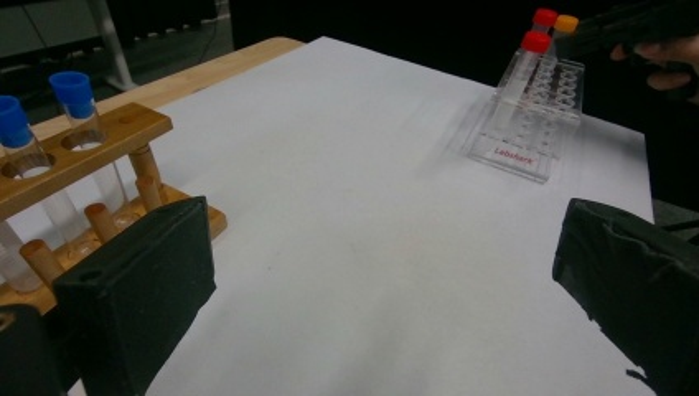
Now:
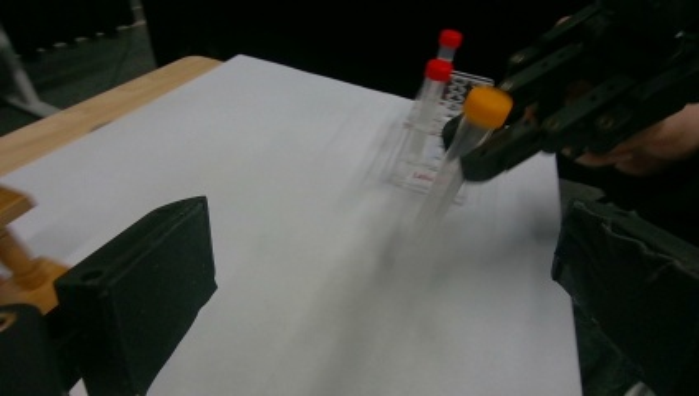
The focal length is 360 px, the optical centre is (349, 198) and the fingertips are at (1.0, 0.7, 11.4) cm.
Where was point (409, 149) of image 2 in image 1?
[493, 123]
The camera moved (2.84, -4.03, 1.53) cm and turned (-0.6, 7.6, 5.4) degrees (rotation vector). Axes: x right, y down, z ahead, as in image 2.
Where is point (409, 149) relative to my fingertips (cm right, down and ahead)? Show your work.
Match in image 1: (493, 123)
Lens distortion: small
Without the rotation = (493, 123) rotated by (0.6, -7.6, -5.4) degrees = (433, 112)
Shift in y = 112 − 149 = -37 px
Pixels from centre = 112 − 198 = -86 px
Depth = (focal length × move down − pixels from centre × move ahead) ÷ shift = (360 × (-4.03) − (-86) × 1.53) ÷ (-37) = (-1450.8 − (-131.58)) ÷ (-37) = -1319.22 ÷ (-37) = 35.7 cm
Right of the camera = (x − centre x) × depth ÷ focal length = (409 − 349) × 35.7 ÷ 360 = 6.0 cm
Down from the camera = (y − centre y) × depth ÷ focal length = (149 − 198) × 35.7 ÷ 360 = -4.9 cm
From the fingertips = (right, down, depth) − fingertips = (6.0, -4.9, 35.7) − (1.0, 0.7, 11.4) = (5.0, -5.6, 24.3) cm
Between the fingers? no
